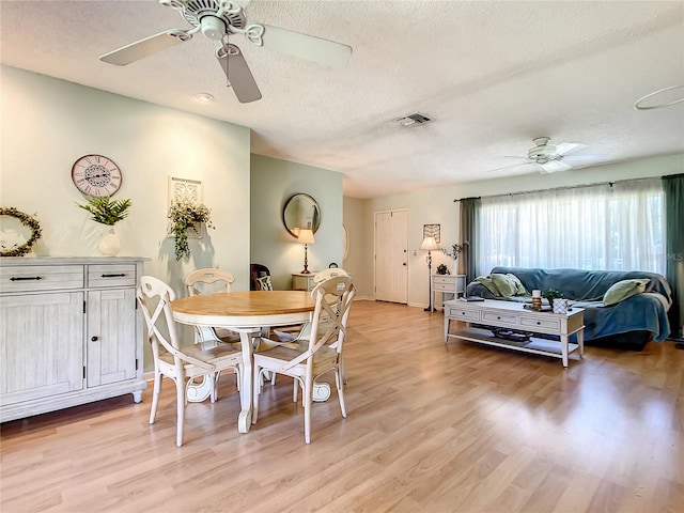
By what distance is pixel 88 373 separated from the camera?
249cm

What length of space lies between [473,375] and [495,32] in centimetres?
270

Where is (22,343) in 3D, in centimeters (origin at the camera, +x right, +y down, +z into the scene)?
(-203, 55, 226)

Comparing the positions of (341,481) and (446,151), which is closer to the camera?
(341,481)

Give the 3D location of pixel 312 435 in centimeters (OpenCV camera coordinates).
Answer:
(-18, 110, 219)

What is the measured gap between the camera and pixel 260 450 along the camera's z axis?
2.03 metres

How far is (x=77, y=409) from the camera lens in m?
2.58

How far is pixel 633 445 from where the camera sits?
2.07 m

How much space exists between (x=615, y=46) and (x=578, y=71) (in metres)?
0.32

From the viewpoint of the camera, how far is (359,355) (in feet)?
12.8

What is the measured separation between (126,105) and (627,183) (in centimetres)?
620

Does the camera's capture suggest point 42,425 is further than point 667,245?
No

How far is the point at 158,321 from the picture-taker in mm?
3234

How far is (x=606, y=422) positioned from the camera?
92.6 inches

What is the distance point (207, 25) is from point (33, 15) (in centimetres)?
124

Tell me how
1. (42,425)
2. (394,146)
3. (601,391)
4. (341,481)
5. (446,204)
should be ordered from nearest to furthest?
(341,481) → (42,425) → (601,391) → (394,146) → (446,204)

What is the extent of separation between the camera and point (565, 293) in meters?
5.17

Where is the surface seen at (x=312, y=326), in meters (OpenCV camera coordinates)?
(-0.17, 0.42, 2.12)

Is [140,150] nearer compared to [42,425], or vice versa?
[42,425]

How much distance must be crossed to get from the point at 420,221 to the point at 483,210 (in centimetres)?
138

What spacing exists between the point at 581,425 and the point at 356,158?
400cm

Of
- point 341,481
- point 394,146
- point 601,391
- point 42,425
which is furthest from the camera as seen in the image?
point 394,146

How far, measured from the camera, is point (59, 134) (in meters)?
2.75
